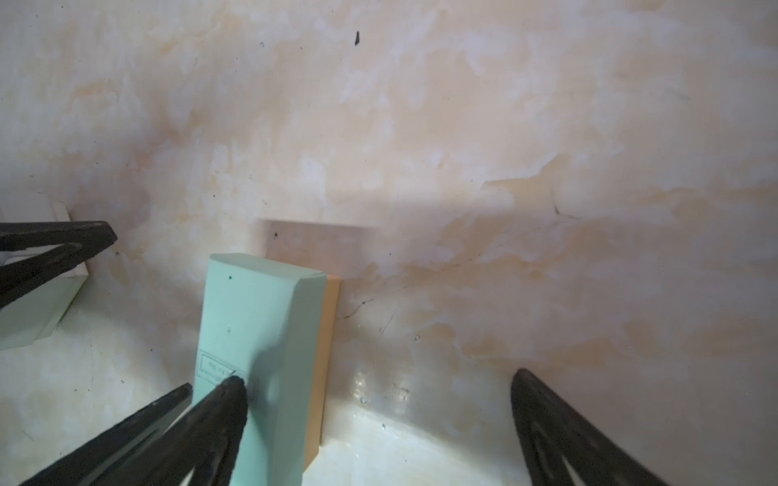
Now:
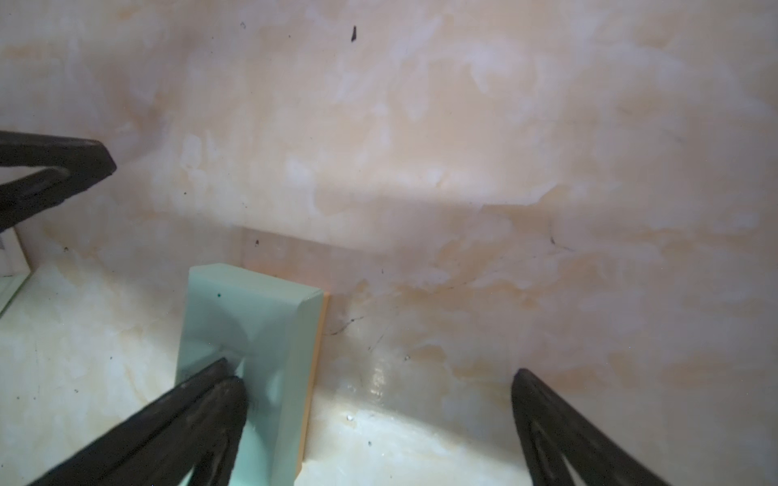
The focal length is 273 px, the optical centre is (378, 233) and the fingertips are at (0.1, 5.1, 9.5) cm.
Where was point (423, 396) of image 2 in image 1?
[434, 376]
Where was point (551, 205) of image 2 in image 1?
[552, 175]
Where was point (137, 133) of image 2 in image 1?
[175, 147]
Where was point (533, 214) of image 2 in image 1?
[534, 185]
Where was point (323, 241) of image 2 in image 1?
[333, 228]
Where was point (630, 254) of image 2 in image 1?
[639, 218]
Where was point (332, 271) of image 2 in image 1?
[343, 257]
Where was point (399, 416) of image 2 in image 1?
[411, 397]
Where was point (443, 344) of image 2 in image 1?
[452, 322]
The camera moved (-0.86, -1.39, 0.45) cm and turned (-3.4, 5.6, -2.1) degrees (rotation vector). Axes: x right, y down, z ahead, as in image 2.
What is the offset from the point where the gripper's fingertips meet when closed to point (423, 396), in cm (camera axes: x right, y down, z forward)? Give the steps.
Match in image 1: (434, 376)
Lens distortion: small
With the camera's turn undone = (434, 376) rotated by (3.4, -5.6, 2.1) degrees = (401, 356)
Parallax in y = 356 - 396 = -40 px
Pixels from centre = 356 - 233 = 123 px
Depth = (focal length * move down - pixels from centre * move ahead) / parallax = (273 * (-1.39) - 123 * 0.45) / (-40) = (-379.47 - 55.35) / (-40) = -434.82 / (-40) = 10.9 cm
Right of the camera ~ 1.8 cm
Down from the camera ~ 6.1 cm
From the fingertips = (right, down, depth) - fingertips = (1.8, 6.1, 10.9) - (0.1, 5.1, 9.5) = (1.7, 1.0, 1.4) cm
Would the fingertips close on that exact spot? maybe
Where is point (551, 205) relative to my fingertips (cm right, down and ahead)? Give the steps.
Match in image 1: (552, 175)
Lens distortion: small
With the camera's turn undone = (552, 175) rotated by (3.4, -5.6, 2.1) degrees = (521, 167)
Parallax in y = 167 - 205 = -38 px
Pixels from centre = 167 - 233 = -66 px
Depth = (focal length * move down - pixels from centre * move ahead) / parallax = (273 * (-1.39) - (-66) * 0.45) / (-38) = (-379.47 - (-29.7)) / (-38) = -349.77 / (-38) = 9.2 cm
Right of the camera = (x - centre x) * depth / focal length = (551 - 378) * 9.2 / 273 = 5.8 cm
Down from the camera = (y - centre y) * depth / focal length = (205 - 233) * 9.2 / 273 = -0.9 cm
From the fingertips = (right, down, depth) - fingertips = (5.8, -0.9, 9.2) - (0.1, 5.1, 9.5) = (5.7, -6.0, -0.3) cm
Would the fingertips close on that exact spot? no
